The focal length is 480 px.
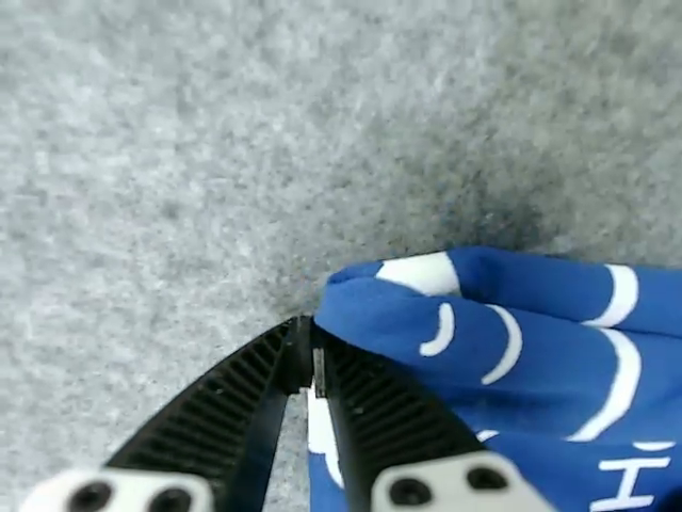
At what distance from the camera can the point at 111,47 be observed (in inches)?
3.48

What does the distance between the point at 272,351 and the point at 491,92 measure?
7.0cm

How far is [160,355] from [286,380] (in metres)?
0.035

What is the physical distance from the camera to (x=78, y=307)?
11.5cm

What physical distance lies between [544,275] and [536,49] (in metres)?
0.047

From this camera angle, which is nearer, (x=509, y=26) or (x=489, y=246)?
(x=509, y=26)

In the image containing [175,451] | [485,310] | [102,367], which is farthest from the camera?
[102,367]

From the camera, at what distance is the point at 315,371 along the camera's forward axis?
109 mm

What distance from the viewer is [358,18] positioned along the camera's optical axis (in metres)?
0.087

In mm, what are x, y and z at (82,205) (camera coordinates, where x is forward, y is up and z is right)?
(103, 9, -52)

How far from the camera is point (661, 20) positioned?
0.288 feet

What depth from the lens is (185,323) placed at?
117mm

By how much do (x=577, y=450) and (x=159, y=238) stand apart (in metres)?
0.119

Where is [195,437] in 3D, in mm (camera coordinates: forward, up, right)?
(85, -33, -23)

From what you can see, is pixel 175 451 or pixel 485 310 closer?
pixel 175 451

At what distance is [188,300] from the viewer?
0.374ft

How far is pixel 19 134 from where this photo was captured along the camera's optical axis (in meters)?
0.095

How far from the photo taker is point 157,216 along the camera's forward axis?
0.341 feet

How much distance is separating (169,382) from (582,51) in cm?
11.9

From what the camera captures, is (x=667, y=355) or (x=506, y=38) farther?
(x=667, y=355)

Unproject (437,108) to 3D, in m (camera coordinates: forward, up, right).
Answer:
(0.095, 0.028, 0.021)

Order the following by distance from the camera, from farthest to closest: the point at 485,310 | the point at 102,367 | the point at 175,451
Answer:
the point at 102,367
the point at 485,310
the point at 175,451
